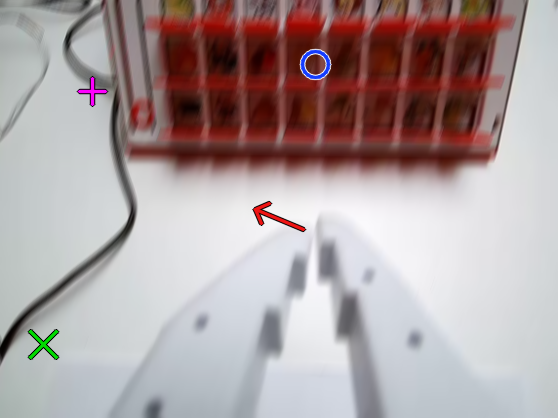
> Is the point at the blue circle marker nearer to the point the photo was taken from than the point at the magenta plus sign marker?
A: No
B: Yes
B
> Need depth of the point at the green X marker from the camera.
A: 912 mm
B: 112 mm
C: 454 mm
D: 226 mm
D
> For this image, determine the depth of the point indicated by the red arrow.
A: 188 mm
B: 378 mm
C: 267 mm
C
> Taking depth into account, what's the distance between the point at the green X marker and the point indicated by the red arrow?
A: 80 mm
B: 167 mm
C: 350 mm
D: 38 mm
B
